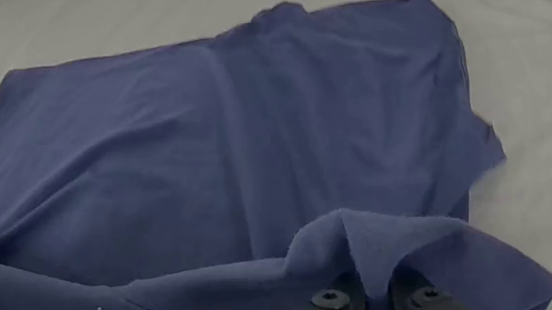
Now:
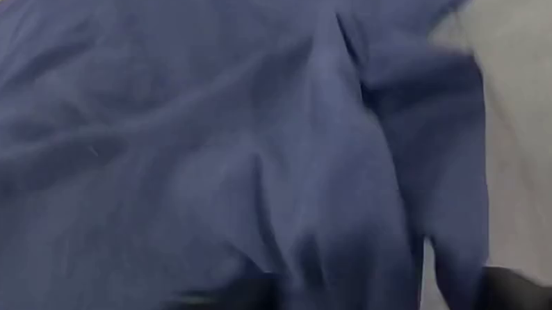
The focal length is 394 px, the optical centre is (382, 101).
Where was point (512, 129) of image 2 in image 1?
out of view
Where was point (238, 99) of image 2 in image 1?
out of view
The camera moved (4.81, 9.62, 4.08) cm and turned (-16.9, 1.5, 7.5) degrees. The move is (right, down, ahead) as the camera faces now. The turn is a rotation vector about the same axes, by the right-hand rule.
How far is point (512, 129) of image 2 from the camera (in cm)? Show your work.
Match in image 1: out of view, so can't triangulate
Depth by eye ~ 16.8 cm
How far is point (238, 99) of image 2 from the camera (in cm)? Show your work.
Match in image 1: out of view, so can't triangulate
Depth by eye ~ 22.0 cm
